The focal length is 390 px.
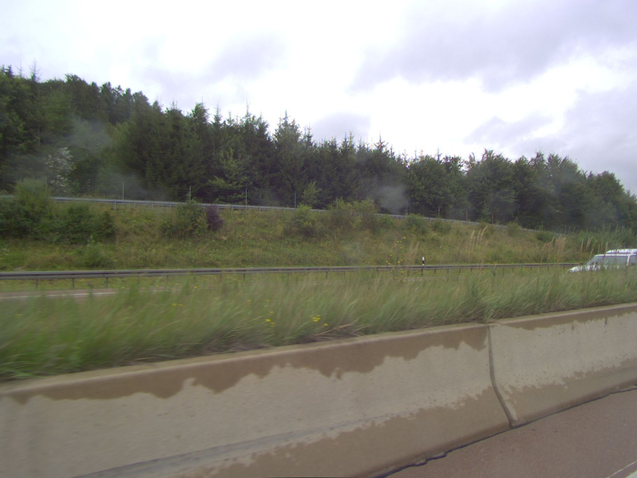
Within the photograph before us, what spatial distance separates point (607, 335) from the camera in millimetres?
4501

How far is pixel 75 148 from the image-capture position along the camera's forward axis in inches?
1510

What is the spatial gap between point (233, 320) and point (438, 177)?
56735 millimetres

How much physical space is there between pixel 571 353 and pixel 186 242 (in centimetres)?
2548

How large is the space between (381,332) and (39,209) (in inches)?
1062

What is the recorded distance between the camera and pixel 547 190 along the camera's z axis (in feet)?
213

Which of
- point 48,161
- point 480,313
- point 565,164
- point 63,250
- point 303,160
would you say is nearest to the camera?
point 480,313

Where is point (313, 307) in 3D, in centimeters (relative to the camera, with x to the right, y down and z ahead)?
(-4, 47, 282)

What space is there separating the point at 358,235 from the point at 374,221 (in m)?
3.08

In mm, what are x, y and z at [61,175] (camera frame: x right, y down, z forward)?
(-20341, -4799, 30759)

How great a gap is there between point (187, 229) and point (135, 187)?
1358 cm

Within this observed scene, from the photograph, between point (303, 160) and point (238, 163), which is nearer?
point (238, 163)

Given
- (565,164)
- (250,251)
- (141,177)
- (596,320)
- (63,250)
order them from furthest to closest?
(565,164) → (141,177) → (250,251) → (63,250) → (596,320)

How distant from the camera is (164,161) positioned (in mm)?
37678

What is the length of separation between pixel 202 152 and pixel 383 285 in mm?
40921

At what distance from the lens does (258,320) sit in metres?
2.60

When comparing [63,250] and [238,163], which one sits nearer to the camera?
[63,250]

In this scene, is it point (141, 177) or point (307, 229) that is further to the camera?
point (141, 177)

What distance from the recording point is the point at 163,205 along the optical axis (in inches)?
1198

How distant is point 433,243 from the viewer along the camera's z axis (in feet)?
131

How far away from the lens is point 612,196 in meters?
72.9

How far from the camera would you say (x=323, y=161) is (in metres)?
49.3

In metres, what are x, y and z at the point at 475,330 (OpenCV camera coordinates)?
(1.34, 0.75, 3.37)
